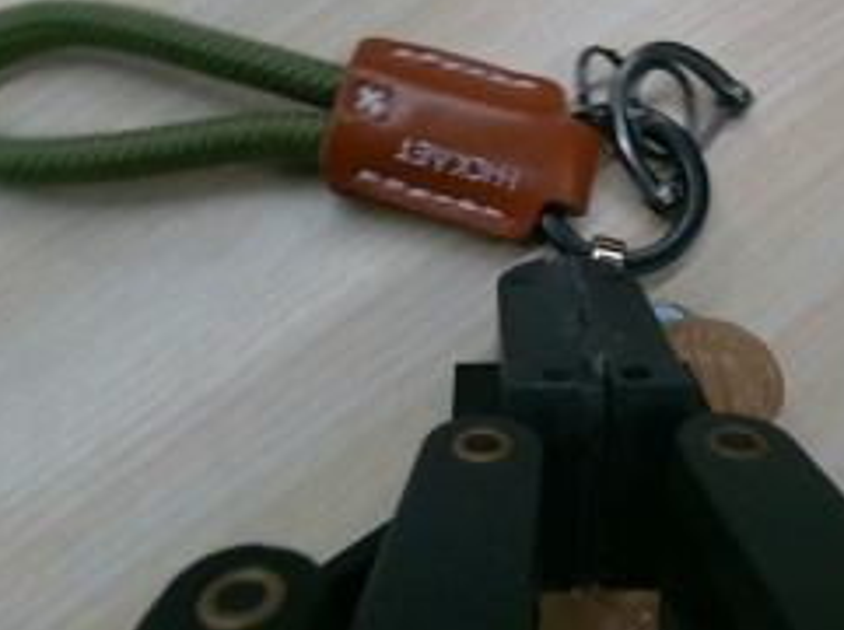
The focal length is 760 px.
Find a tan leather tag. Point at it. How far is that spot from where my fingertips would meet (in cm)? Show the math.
Where the fingertips would meet: pixel (565, 316), depth ~ 11.4 cm
Tan leather tag: pixel (457, 145), depth ~ 11.3 cm
Ahead = object depth - fingertip depth = 11.3 - 11.4 = -0.1 cm
Right of the fingertips ~ -1.6 cm
Down from the fingertips ~ -2.5 cm
Straight-line distance = sqrt(ahead**2 + right**2 + down**2) = sqrt((-0.1)**2 + (-1.6)**2 + (-2.5)**2) = 3.0 cm
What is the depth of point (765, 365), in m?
0.105
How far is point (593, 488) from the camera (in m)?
0.076
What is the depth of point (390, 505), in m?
0.111
